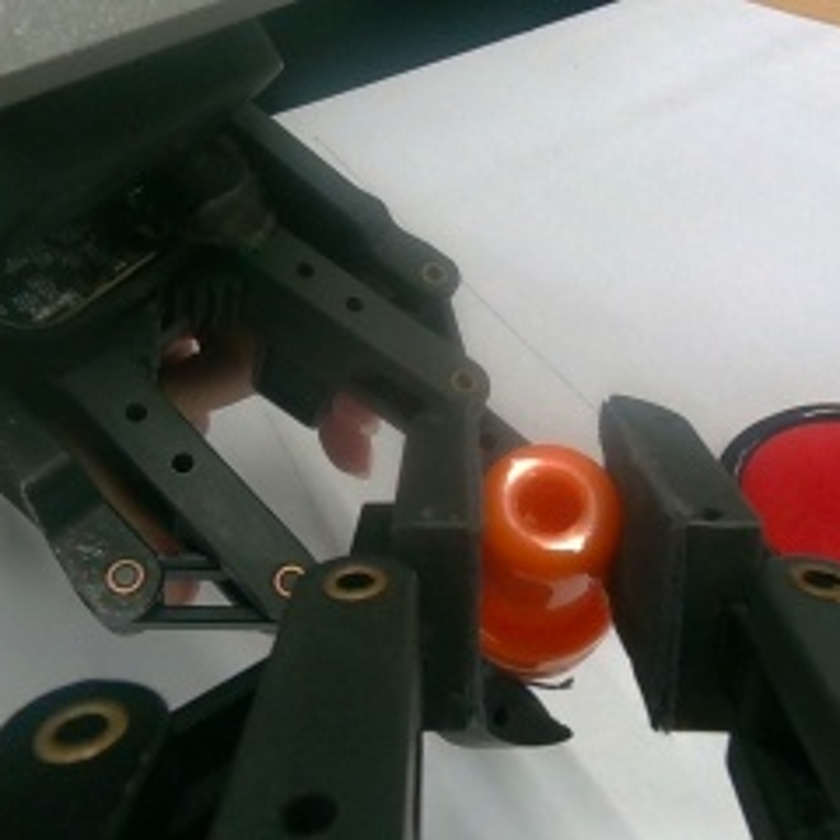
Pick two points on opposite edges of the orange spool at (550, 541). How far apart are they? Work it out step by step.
Real size ≈ 2.8 cm
Edges: (546, 674), (553, 447)
Size in pixels = √((553 - 546)² + (674 - 447)²) = 227 px
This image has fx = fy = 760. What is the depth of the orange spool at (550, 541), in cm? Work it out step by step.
Distance from the camera = focal length × real size / size in pixels = 760 × 2.8 / 227 = 9.4 cm
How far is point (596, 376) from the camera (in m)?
0.26
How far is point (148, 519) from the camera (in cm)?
12.4
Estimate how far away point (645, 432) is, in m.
0.09
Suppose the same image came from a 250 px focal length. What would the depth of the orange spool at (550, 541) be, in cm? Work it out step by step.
Distance from the camera = focal length × real size / size in pixels = 250 × 2.8 / 227 = 3.1 cm
